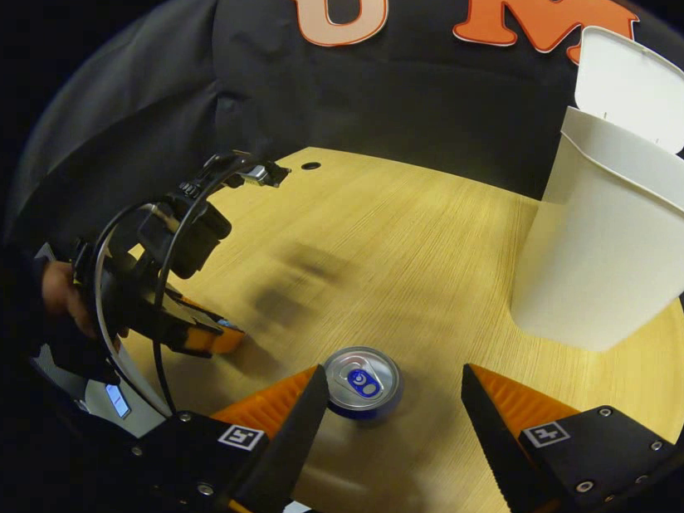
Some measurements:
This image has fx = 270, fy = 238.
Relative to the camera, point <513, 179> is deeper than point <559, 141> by 14.2 centimetres.
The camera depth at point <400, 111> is 50.7 centimetres.
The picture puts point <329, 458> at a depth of 18.2 centimetres.
